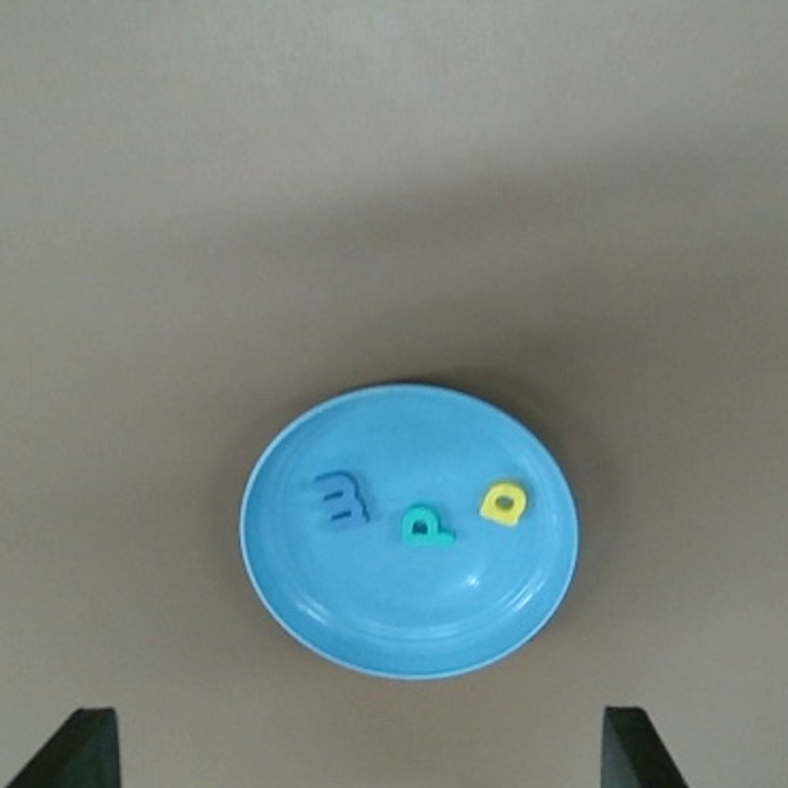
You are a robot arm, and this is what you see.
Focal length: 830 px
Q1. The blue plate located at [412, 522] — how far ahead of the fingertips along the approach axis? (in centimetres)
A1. 32.7 centimetres

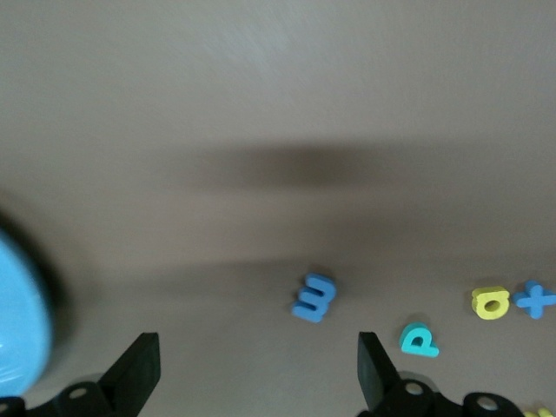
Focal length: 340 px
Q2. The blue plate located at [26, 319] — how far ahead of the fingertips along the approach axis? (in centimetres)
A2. 9.5 centimetres

